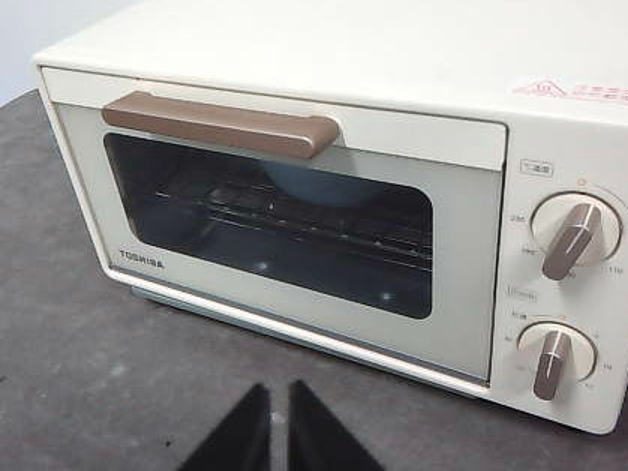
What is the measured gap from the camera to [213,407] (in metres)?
0.434

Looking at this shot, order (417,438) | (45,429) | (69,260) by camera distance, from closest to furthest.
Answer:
(417,438), (45,429), (69,260)

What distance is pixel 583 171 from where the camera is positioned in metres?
0.286

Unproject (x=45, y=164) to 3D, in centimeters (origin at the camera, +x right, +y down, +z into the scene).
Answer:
(-30.1, -8.0, 74.6)

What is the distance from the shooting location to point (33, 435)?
427mm

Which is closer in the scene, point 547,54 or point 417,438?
point 547,54

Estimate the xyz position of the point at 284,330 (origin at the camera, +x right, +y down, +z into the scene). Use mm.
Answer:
(-20, 63, 448)

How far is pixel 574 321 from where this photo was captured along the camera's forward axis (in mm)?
330

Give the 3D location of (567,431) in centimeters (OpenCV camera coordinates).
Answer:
(14.6, 11.3, 40.0)

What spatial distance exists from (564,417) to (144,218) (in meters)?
0.296

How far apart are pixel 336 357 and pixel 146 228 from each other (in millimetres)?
162

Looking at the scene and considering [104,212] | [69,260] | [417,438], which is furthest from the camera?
[69,260]

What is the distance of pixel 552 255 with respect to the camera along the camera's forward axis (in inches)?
11.66

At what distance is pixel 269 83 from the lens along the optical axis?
0.341 m

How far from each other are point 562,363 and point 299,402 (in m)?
0.250

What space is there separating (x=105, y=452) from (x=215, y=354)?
3.89 inches

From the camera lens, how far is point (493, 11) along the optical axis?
389mm

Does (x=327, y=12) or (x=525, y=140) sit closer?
(x=525, y=140)

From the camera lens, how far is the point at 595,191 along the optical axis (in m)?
0.288

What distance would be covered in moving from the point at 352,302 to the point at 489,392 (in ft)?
0.299

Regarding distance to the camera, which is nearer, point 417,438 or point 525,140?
point 525,140

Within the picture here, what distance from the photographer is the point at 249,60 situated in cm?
36.9

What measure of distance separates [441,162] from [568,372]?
0.414ft
